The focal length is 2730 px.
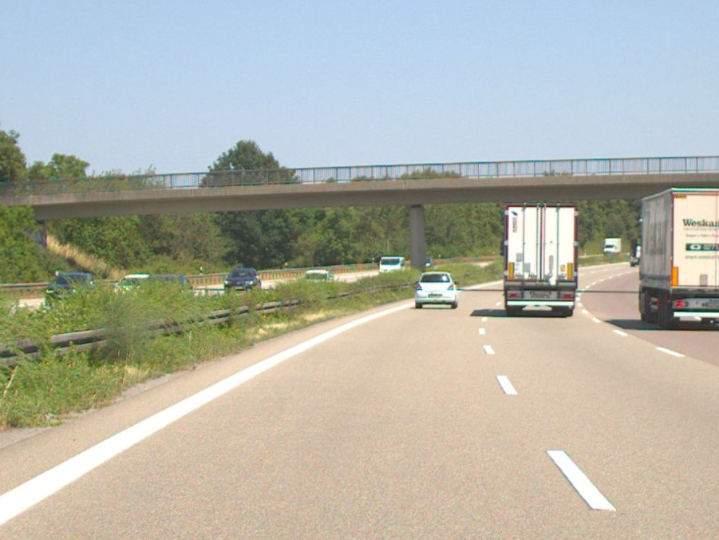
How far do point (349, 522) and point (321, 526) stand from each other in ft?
1.17

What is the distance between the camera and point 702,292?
7636 centimetres

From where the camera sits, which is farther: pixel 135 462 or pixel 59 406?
pixel 59 406

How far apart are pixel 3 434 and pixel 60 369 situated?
5.85 m

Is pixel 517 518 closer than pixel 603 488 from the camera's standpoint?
Yes

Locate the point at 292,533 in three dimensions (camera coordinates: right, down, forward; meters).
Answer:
(-0.41, 1.57, 16.45)

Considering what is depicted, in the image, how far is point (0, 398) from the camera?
2745 centimetres

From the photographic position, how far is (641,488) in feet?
66.3

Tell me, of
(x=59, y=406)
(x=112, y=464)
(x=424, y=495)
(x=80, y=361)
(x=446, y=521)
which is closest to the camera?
(x=446, y=521)

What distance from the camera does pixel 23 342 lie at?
31.7 meters

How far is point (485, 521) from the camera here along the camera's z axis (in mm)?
17292

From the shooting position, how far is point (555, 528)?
16938 millimetres

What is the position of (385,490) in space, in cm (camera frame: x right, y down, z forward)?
(18, 157, 1962)

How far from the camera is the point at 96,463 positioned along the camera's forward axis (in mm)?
22109

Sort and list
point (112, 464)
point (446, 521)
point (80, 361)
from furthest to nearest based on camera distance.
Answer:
point (80, 361), point (112, 464), point (446, 521)

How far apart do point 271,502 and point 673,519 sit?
2825 mm

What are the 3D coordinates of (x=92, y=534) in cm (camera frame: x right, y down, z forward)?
(-158, 156, 1623)

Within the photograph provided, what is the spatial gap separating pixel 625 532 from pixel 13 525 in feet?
12.6

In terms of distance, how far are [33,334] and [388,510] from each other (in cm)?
1457

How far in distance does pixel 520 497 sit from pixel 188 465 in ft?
13.0

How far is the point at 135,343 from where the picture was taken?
41750 millimetres

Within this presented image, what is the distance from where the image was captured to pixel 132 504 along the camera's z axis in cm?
1843

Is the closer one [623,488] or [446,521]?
[446,521]
